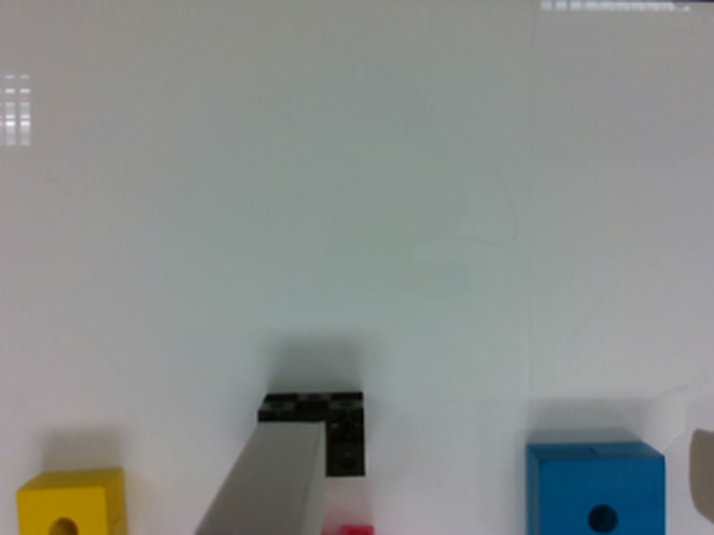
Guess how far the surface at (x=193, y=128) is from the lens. 39.8 cm.
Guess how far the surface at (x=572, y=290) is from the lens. 40.4 cm.
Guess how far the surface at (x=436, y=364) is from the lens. 40.6 cm.
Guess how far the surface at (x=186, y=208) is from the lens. 40.1 cm.
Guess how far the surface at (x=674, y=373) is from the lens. 40.7 cm.
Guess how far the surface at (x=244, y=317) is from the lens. 40.4 cm.
